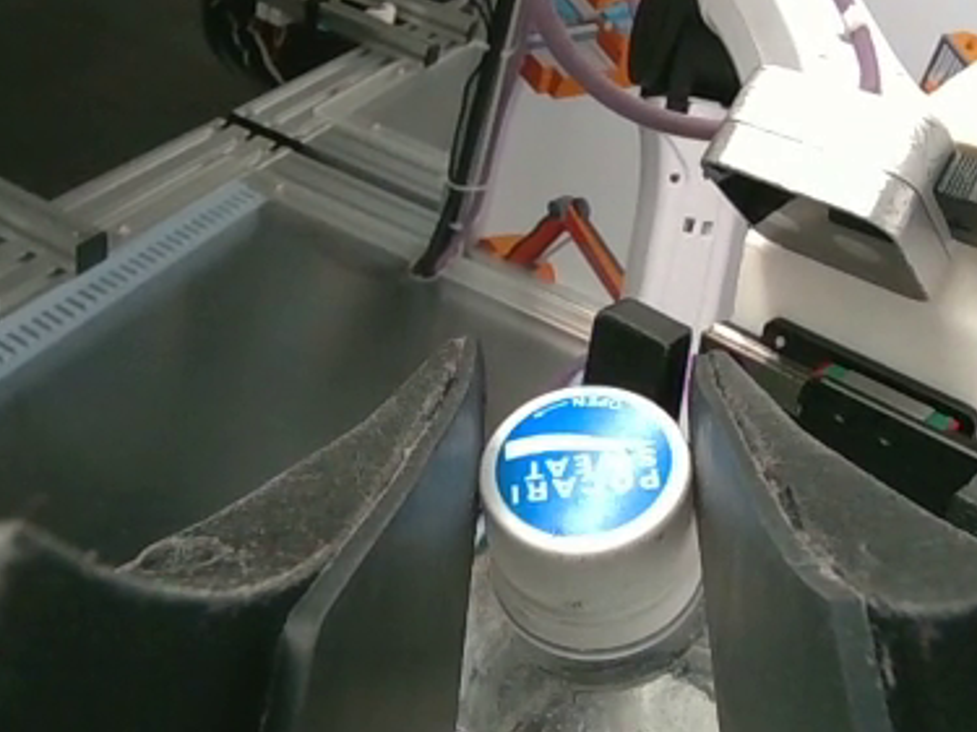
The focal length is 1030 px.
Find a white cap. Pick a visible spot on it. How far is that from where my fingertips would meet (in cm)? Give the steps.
Where the fingertips would meet: at (587, 370), depth ≈ 14.9 cm
White cap: at (584, 478), depth ≈ 13.3 cm
Ahead = object depth - fingertip depth = 13.3 - 14.9 = -1.6 cm
Right of the fingertips ≈ 0.0 cm
Down from the fingertips ≈ 1.2 cm
Distance = sqrt(ahead^2 + right^2 + down^2) = sqrt((-1.6)^2 + 0.0^2 + 1.2^2) = 2.0 cm
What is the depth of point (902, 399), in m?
0.205
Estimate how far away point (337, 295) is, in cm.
86.7
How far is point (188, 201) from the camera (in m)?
0.922
